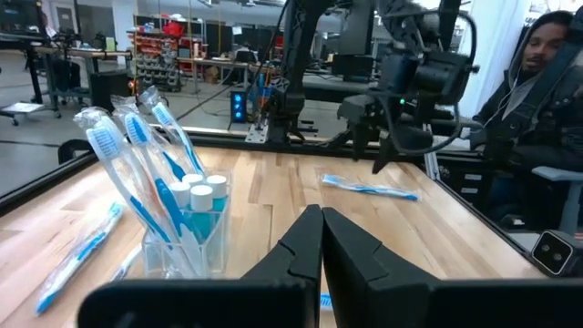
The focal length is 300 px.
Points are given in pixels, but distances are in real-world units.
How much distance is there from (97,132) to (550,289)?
11.26 inches

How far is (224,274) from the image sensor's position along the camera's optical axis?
0.33m

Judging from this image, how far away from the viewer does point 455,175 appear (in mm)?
726

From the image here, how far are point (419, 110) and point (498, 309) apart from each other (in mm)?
452

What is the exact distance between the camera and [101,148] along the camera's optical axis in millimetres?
244

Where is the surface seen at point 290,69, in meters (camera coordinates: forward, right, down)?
(0.642, -0.008, -0.211)

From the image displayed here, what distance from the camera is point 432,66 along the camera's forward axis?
41.8 centimetres

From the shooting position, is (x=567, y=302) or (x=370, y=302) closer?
(x=567, y=302)

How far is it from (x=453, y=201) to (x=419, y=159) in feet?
0.56

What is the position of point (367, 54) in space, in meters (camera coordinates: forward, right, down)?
(1.061, 0.265, -0.406)

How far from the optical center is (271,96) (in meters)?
0.69

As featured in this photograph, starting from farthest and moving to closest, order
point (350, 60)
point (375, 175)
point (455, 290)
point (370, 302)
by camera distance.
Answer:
point (350, 60) → point (375, 175) → point (370, 302) → point (455, 290)

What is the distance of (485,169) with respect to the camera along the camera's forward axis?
2.388 ft

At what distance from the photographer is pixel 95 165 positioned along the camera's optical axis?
20.45 inches

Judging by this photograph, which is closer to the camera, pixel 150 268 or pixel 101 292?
pixel 101 292

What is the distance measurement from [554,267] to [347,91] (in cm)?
71.8

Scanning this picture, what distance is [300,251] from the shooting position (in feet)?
0.23
